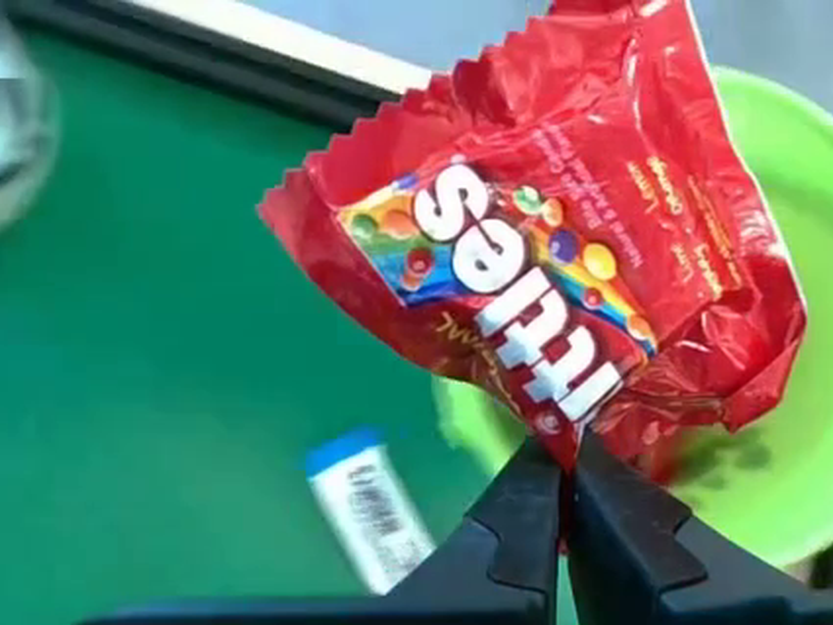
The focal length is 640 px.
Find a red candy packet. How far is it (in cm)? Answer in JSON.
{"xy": [526, 224], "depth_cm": 9.6}
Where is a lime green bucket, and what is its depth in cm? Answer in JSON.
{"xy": [783, 482], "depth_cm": 19.7}
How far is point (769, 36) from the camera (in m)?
1.31
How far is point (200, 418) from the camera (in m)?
0.27
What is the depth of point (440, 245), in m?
0.09
